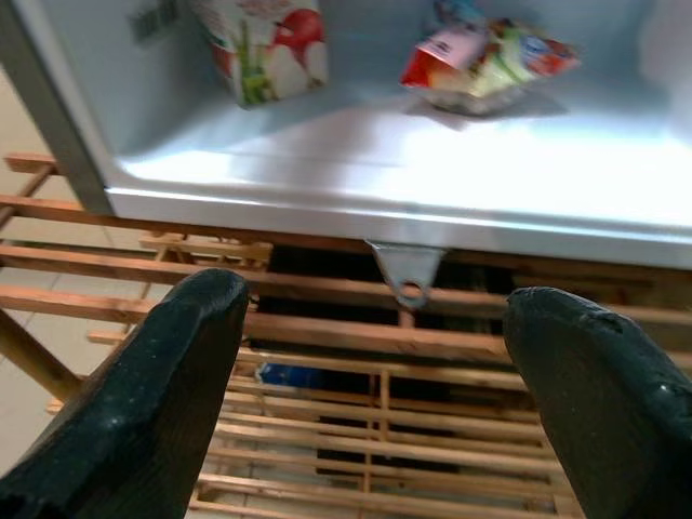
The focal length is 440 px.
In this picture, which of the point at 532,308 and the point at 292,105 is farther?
the point at 292,105

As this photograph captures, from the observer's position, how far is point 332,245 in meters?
0.27

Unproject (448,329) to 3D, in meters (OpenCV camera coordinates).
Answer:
(0.058, 0.042, 0.248)

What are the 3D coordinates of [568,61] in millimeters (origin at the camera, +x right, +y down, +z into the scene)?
(138, -120, 269)

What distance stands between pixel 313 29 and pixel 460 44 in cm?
9.7

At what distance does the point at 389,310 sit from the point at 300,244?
0.07m

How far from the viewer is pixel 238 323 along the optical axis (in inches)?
3.69

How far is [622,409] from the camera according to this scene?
0.06 m

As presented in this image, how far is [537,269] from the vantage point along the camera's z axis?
0.856 ft

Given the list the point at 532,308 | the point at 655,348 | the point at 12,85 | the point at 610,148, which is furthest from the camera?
the point at 610,148

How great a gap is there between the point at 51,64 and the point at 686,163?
334mm

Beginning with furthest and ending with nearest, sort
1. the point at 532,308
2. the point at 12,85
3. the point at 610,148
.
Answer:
the point at 610,148 > the point at 12,85 > the point at 532,308

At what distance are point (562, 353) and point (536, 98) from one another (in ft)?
0.88

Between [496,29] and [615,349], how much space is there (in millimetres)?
273

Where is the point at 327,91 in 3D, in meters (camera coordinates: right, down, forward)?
(-0.014, -0.117, 0.312)

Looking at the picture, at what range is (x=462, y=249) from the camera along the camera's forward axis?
0.26m

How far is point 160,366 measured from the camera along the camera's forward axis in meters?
0.06

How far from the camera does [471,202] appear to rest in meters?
0.24

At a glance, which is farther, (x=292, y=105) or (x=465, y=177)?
(x=292, y=105)

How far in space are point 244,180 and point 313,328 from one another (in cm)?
9.4

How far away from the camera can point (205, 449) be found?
3.05 inches

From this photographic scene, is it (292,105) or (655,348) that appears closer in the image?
(655,348)

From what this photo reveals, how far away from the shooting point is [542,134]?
10.69 inches
